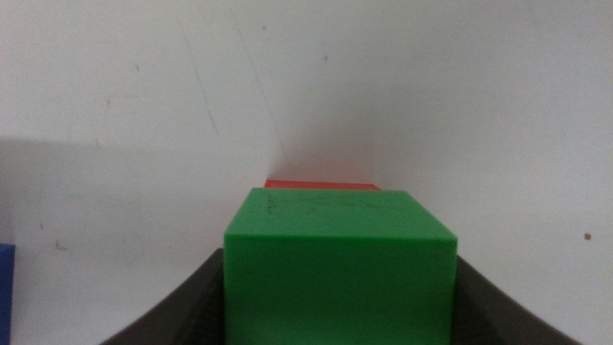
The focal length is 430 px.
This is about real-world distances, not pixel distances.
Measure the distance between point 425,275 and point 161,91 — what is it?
0.138 metres

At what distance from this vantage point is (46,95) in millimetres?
184

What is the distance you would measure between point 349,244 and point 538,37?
0.513 ft

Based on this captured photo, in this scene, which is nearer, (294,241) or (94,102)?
(294,241)

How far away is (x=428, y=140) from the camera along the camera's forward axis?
19.7 centimetres

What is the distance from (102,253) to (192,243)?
0.129 ft

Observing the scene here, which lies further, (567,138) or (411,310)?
(567,138)

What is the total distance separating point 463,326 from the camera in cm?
9.4

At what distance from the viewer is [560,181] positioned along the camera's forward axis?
0.203 meters

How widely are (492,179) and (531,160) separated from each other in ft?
0.065

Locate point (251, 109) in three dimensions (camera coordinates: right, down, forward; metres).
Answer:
(-0.024, -0.027, 0.190)

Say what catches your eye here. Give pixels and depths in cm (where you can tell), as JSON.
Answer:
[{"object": "red cube", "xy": [321, 185]}, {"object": "green cube", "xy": [337, 264], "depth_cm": 9.6}]

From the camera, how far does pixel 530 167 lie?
7.93 inches

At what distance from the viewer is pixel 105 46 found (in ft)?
0.599

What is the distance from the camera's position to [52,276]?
195 mm

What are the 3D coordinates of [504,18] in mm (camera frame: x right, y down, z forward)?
(87, -68, 192)

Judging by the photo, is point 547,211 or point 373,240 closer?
point 373,240

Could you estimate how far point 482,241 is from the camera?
204 mm
